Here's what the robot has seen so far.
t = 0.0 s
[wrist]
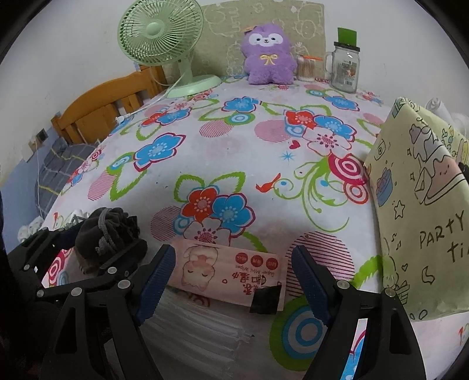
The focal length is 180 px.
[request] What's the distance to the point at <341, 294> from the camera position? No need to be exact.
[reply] Around 6 cm
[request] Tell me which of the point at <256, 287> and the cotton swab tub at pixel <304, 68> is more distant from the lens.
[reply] The cotton swab tub at pixel <304, 68>
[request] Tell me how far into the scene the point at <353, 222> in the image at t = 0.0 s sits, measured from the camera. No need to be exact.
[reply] Around 13 cm
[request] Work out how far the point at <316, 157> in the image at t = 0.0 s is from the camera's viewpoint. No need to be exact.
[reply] Around 19 cm
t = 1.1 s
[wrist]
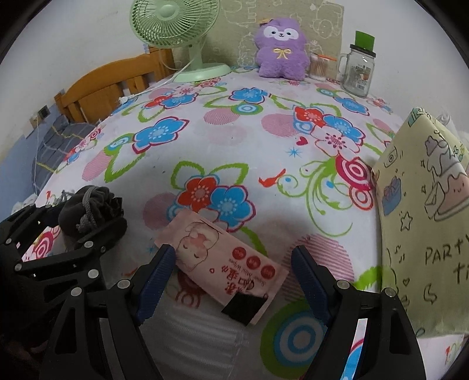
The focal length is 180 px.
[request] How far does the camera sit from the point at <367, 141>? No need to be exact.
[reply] Around 20 cm
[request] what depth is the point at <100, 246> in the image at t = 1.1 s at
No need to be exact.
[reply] Around 10 cm
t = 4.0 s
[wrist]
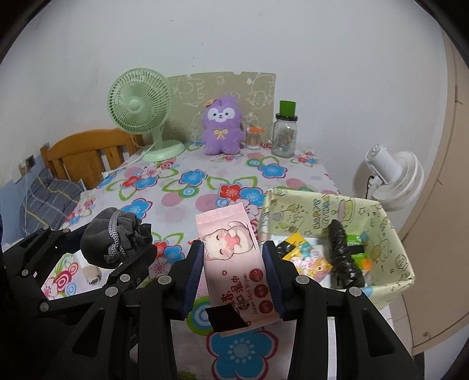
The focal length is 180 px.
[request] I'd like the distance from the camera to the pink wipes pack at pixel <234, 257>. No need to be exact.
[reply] Around 11 cm
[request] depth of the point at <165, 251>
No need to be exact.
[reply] Around 28 cm
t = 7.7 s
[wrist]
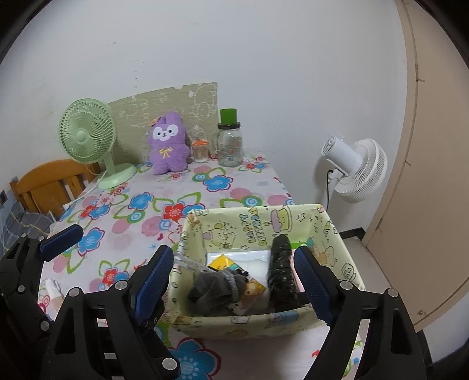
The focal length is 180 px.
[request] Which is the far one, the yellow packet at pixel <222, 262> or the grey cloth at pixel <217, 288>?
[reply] The yellow packet
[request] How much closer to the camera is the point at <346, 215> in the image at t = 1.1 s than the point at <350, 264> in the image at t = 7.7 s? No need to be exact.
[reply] 3 cm
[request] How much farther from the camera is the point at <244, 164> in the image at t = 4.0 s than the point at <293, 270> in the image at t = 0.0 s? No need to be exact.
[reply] 42 cm
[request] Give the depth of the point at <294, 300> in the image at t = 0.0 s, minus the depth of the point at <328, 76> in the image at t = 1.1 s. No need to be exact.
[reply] -29 cm
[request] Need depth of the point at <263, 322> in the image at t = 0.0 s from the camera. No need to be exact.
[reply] Around 10 cm
